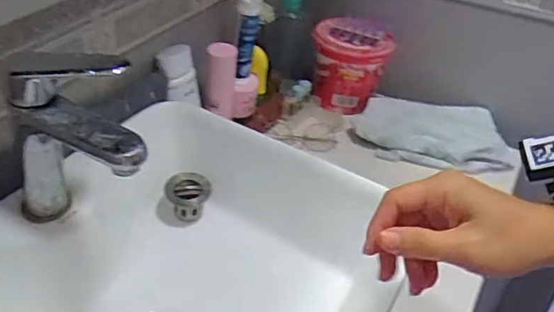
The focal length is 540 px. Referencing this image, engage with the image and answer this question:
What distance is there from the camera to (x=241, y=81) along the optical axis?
84.3cm

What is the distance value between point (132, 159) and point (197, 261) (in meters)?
0.265

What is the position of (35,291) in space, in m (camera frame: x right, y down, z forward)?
(-0.247, 0.138, 0.535)

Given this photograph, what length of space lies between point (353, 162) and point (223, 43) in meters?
0.280

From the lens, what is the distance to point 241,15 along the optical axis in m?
0.772

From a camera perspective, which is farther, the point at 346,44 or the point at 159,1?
the point at 346,44

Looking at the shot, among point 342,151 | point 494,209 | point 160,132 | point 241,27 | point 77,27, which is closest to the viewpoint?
point 494,209

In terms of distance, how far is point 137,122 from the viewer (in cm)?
64.8

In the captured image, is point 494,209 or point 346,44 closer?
point 494,209

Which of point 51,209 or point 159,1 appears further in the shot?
point 159,1

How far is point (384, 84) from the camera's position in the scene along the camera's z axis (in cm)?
98.5

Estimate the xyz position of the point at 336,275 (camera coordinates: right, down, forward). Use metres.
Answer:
(0.066, 0.133, 0.618)

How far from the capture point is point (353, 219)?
2.040ft

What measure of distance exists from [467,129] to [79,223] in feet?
2.081

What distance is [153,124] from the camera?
654 millimetres

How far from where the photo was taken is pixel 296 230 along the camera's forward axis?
650 millimetres

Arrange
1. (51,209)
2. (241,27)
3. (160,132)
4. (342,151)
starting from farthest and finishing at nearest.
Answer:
(342,151) → (241,27) → (160,132) → (51,209)

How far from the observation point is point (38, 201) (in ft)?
1.647

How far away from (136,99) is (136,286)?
22.9 centimetres

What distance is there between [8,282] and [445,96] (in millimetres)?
760

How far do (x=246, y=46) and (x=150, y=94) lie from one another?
7.58 inches

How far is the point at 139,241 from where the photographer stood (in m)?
0.627

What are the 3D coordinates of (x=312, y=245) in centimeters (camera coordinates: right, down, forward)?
(4.0, 10.4, 63.9)
